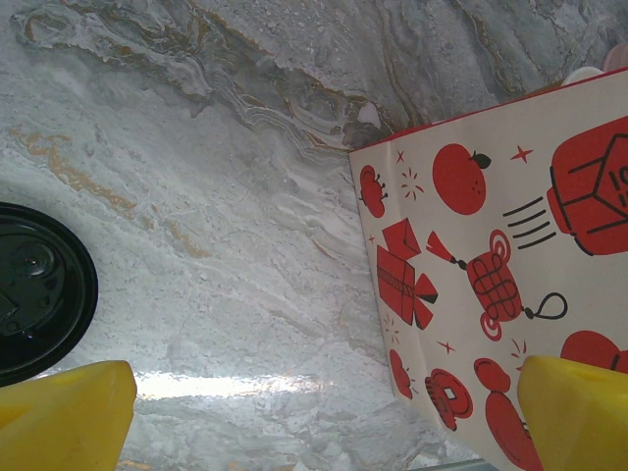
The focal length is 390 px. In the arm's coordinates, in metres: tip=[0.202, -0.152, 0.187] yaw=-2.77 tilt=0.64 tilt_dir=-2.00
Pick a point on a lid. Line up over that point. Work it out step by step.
Lid: at (49, 282)
Where the gripper would land: (195, 287)
Error right in the image ≈ -0.079 m
Error up in the image ≈ 0.010 m
Image right, in the arm's axes = (cos(yaw), sin(yaw)) = (cos(-2.77), sin(-2.77)) = (-0.932, -0.363)
Image up, in the arm's axes = (-sin(yaw), cos(yaw)) = (0.363, -0.932)
Move = error right * image right + error up * image up = -0.079 * (-0.932, -0.363) + 0.010 * (0.363, -0.932) = (0.077, 0.019) m
New position = tip + move = (0.202, -0.152) + (0.077, 0.019) = (0.279, -0.133) m
Distance to move = sqrt(0.077^2 + 0.019^2) = 0.079 m
Already lined up (within 0.02 m)? 0.079 >= 0.02, so no
